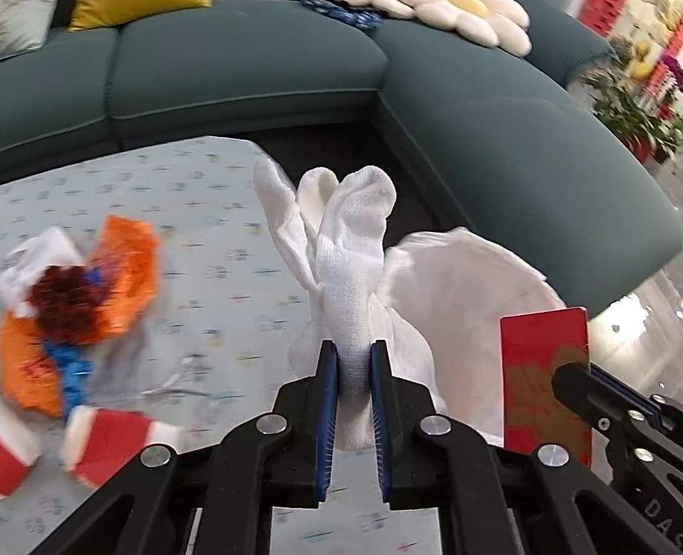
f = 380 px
Q1. Locate a white glove and estimate the distance from the camera (mm).
A1. (352, 245), 128 millimetres

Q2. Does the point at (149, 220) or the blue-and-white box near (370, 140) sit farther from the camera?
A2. Can't see any blue-and-white box

Q3. Give the 3D distance separating the white bag near (470, 294) and the point at (635, 234). [mm] Just the number.
A3. 510

